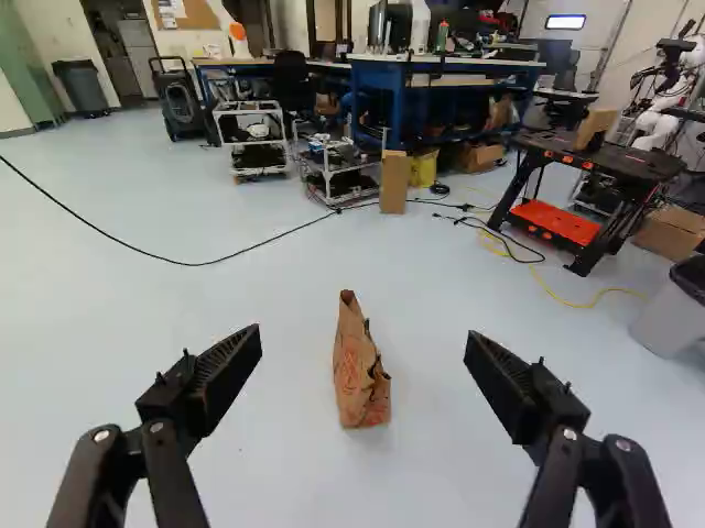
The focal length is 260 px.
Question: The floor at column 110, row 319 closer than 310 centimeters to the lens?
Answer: yes

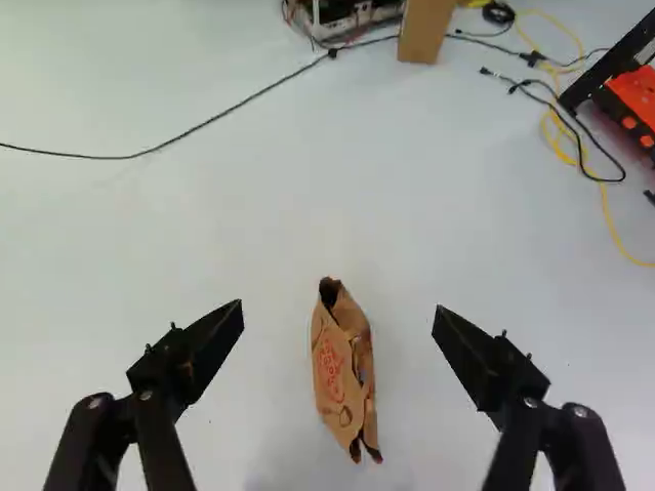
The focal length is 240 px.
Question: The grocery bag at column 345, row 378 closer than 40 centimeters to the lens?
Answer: no

